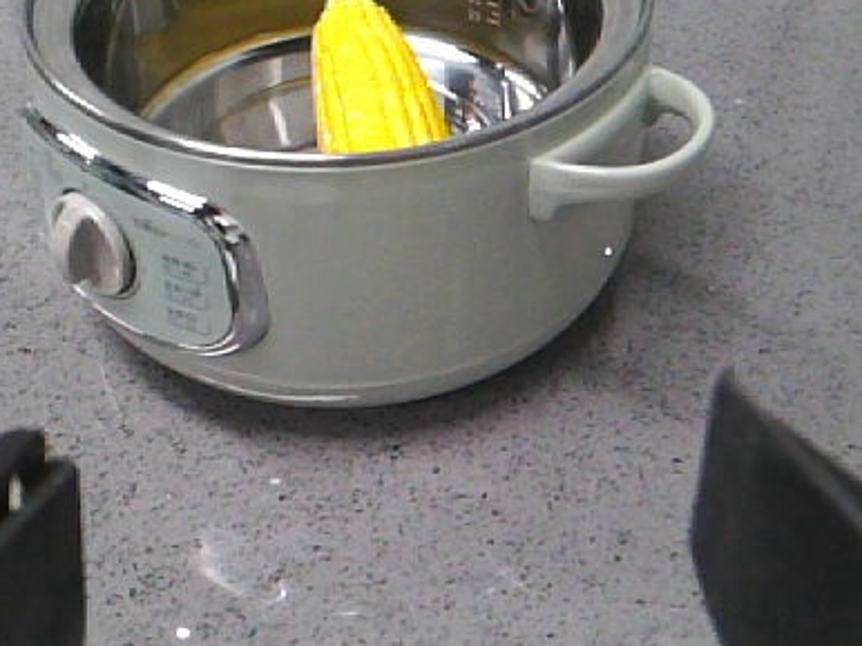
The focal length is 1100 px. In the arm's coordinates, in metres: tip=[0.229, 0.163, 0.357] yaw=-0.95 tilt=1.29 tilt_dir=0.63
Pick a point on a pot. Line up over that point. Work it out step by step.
Pot: at (280, 269)
Where the gripper would land: below the image
Error right in the image ~ -0.036 m
Error up in the image ~ 0.197 m
Image right, in the arm's axes = (cos(yaw), sin(yaw)) = (cos(-0.95), sin(-0.95)) = (0.582, -0.813)
Image up, in the arm's axes = (-sin(yaw), cos(yaw)) = (0.813, 0.582)
Move = error right * image right + error up * image up = -0.036 * (0.582, -0.813) + 0.197 * (0.813, 0.582) = (0.139, 0.144) m
New position = tip + move = (0.229, 0.163) + (0.139, 0.144) = (0.368, 0.307) m
Length of the move = sqrt(0.139**2 + 0.144**2) = 0.200 m
Lined up already (within 0.02 m)? 0.200 >= 0.02, so no
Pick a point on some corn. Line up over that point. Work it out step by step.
Corn: at (374, 99)
Where the gripper would land: below the image
Error right in the image ~ -0.005 m
Error up in the image ~ 0.290 m
Image right, in the arm's axes = (cos(yaw), sin(yaw)) = (cos(-0.95), sin(-0.95)) = (0.582, -0.813)
Image up, in the arm's axes = (-sin(yaw), cos(yaw)) = (0.813, 0.582)
Move = error right * image right + error up * image up = -0.005 * (0.582, -0.813) + 0.290 * (0.813, 0.582) = (0.233, 0.173) m
New position = tip + move = (0.229, 0.163) + (0.233, 0.173) = (0.462, 0.336) m
Length of the move = sqrt(0.233**2 + 0.173**2) = 0.290 m
Lined up already (within 0.02 m)? 0.290 >= 0.02, so no
